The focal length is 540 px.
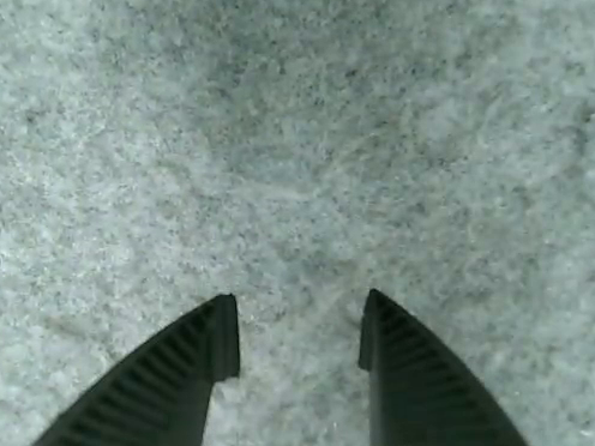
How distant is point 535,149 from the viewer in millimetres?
159

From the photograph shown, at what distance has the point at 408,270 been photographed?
0.172 m

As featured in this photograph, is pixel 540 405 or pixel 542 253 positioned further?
pixel 540 405

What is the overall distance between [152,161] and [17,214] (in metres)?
0.044

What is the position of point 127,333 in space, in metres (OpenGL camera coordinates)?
(-0.055, -0.036, -0.175)

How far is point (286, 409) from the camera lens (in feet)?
0.621

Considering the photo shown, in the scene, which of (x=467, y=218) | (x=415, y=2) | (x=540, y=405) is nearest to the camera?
(x=415, y=2)

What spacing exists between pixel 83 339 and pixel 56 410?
0.104ft

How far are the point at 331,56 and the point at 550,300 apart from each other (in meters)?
0.105

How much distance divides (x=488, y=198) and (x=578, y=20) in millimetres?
52

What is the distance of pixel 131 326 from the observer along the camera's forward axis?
17.4 centimetres

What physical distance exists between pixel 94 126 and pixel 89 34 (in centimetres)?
2.5

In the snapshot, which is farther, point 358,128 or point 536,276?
point 536,276

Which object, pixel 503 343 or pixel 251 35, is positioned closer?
pixel 251 35

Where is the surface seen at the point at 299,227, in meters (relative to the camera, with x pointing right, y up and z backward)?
(0.001, -0.001, -0.164)

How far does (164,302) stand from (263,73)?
0.078m

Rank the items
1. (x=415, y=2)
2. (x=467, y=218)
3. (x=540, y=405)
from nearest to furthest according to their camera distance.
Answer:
(x=415, y=2) < (x=467, y=218) < (x=540, y=405)

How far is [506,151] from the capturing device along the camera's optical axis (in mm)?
159

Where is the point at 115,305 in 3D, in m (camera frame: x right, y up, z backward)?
(-0.058, -0.026, -0.171)

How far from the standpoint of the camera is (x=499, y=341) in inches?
7.21

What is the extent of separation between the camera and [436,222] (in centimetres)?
16.6

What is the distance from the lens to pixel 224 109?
15.0 cm

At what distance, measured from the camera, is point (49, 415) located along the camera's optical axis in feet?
0.608
